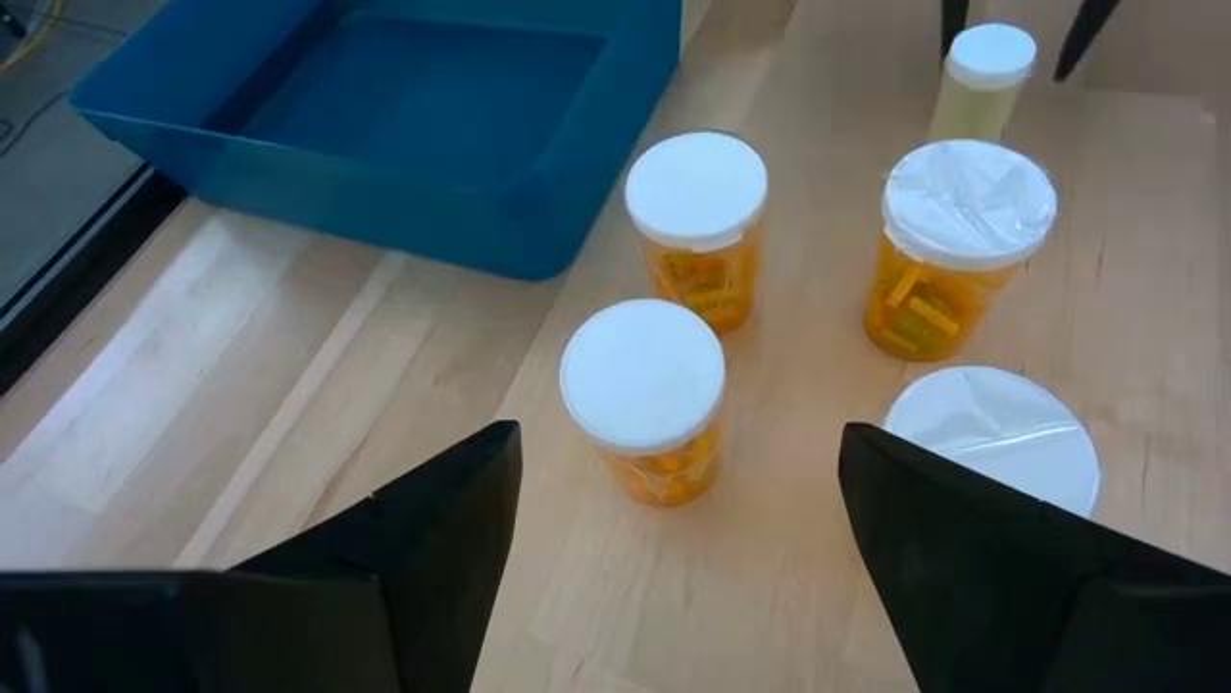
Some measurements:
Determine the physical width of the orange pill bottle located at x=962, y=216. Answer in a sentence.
I'd say 3.9 centimeters.
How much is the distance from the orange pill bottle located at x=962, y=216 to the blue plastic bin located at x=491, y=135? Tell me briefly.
About 24.1 centimeters apart.
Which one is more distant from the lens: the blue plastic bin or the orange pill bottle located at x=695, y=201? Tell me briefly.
Farther: the blue plastic bin
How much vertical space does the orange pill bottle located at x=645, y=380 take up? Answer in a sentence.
It's 6.8 centimeters tall.
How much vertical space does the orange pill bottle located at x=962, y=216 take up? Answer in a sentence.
Its top is 7.0 centimeters up.
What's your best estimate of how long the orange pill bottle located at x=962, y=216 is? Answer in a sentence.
I'd say 7.8 centimeters.
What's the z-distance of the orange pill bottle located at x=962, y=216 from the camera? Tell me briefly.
17.6 centimeters or so.
